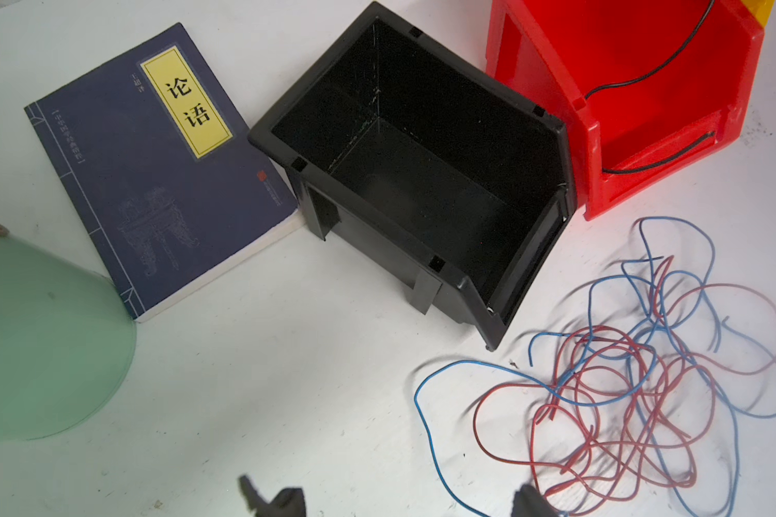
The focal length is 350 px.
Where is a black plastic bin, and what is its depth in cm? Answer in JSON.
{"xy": [428, 164], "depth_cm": 27.7}
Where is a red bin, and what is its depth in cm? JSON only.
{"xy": [610, 29], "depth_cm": 28.1}
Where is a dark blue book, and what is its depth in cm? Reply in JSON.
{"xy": [184, 201], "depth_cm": 24.5}
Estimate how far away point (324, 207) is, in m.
0.220
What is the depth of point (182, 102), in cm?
26.3
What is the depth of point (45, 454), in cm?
20.8
